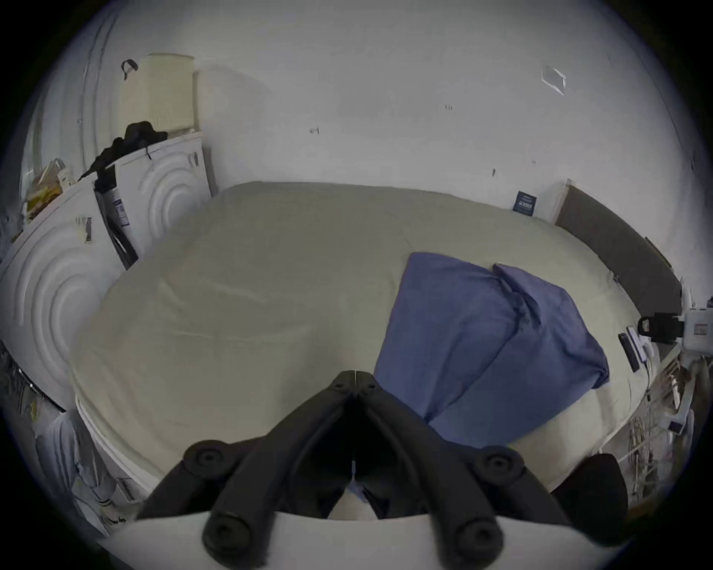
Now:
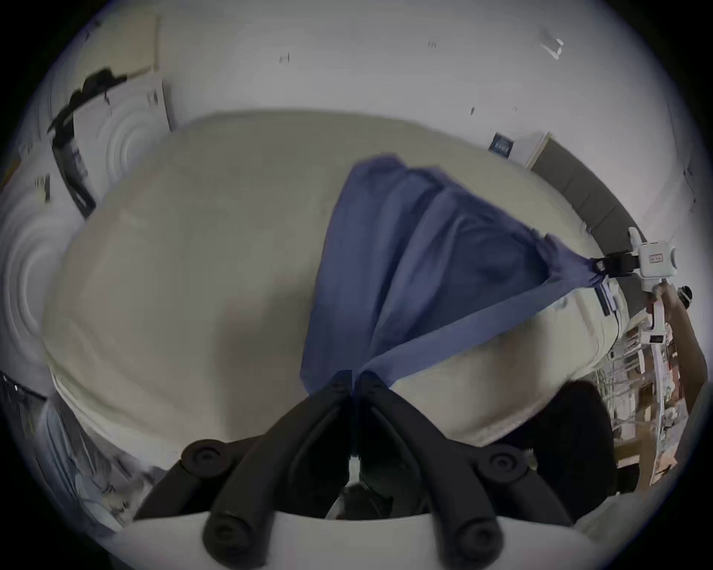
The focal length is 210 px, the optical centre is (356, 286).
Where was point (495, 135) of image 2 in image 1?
[517, 193]
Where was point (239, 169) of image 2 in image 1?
[263, 269]
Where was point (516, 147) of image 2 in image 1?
[539, 202]
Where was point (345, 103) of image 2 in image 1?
[371, 179]
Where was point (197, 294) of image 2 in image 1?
[221, 400]
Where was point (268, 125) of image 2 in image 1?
[295, 211]
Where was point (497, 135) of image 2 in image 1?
[520, 193]
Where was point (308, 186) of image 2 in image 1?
[325, 297]
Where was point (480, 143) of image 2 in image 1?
[504, 205]
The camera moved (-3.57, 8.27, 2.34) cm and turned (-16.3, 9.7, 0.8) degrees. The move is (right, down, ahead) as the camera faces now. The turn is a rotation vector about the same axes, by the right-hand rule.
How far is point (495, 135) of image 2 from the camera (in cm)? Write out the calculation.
Same point in image 1: (517, 193)
Lens distortion: too large to triangulate
Depth by eye ~ 87.9 cm
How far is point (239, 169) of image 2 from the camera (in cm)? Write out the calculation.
Same point in image 1: (263, 269)
Lens distortion: too large to triangulate
Depth by eye ~ 31.9 cm
